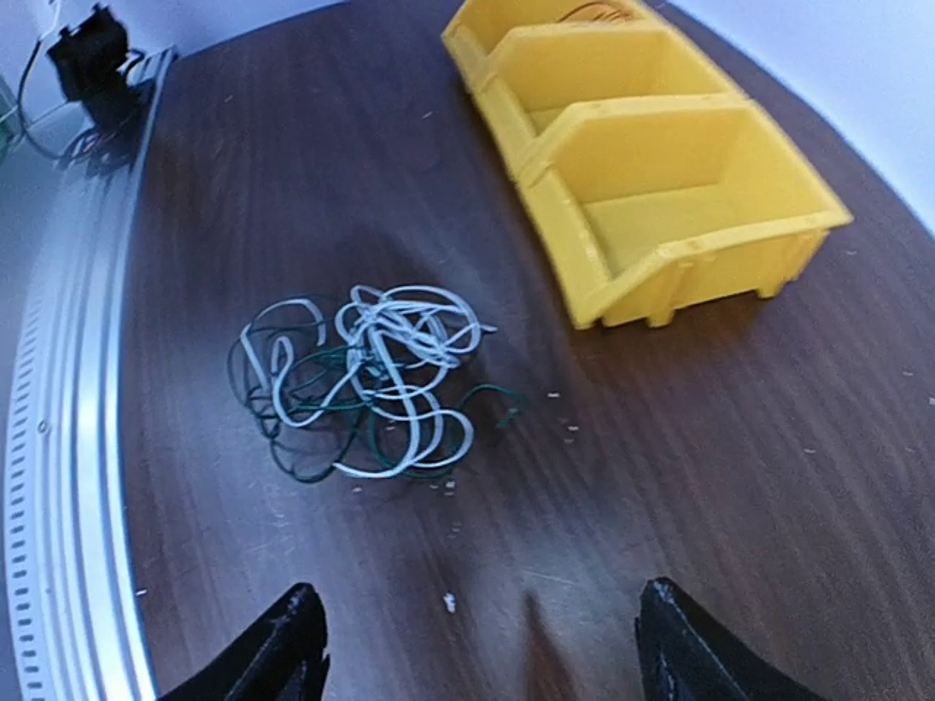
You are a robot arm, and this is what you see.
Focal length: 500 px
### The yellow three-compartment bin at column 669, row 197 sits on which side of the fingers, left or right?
Right for the yellow three-compartment bin at column 669, row 197.

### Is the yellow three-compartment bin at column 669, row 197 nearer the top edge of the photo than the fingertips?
Yes.

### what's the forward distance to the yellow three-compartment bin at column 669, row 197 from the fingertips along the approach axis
11.7 in more.

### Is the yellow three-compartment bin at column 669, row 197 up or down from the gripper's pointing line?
It's up.

